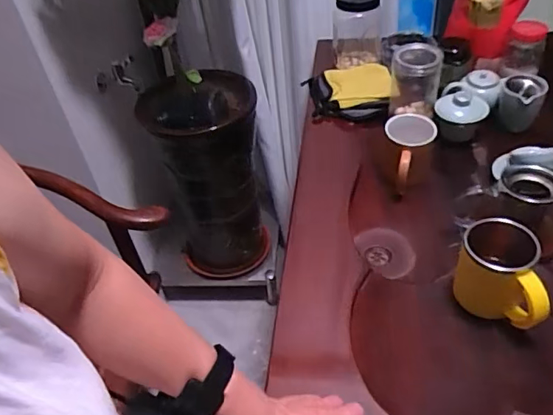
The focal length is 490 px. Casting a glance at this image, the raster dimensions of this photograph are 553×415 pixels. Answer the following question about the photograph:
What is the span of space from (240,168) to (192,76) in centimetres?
25.6

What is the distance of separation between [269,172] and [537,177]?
974 millimetres

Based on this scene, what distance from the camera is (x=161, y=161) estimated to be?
1180mm

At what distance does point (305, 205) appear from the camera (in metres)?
1.652

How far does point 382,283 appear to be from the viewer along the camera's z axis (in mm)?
687

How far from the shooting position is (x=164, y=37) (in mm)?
1027

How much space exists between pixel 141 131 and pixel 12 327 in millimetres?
963

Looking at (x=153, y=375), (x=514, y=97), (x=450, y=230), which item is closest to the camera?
(x=153, y=375)

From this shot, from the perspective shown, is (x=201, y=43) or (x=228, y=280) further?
(x=228, y=280)

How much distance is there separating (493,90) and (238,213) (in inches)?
27.42

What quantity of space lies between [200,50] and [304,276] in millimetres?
851

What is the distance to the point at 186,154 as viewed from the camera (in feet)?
3.800

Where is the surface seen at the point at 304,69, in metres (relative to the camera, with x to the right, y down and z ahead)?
(0.083, -0.401, 1.428)

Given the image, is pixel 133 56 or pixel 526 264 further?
pixel 133 56

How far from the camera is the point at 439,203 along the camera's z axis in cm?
75.4

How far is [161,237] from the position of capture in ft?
5.001

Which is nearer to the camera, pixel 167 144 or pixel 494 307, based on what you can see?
pixel 494 307

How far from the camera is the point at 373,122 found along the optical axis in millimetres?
1004

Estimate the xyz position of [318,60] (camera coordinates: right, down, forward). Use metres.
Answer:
(0.115, -0.396, 1.326)

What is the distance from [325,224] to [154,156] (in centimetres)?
69.9

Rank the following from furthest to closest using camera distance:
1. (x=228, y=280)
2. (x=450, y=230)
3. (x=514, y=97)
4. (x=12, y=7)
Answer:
(x=228, y=280)
(x=12, y=7)
(x=514, y=97)
(x=450, y=230)

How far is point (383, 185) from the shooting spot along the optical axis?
851 mm

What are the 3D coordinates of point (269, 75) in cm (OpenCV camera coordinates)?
(-2.0, -37.9, 141.1)
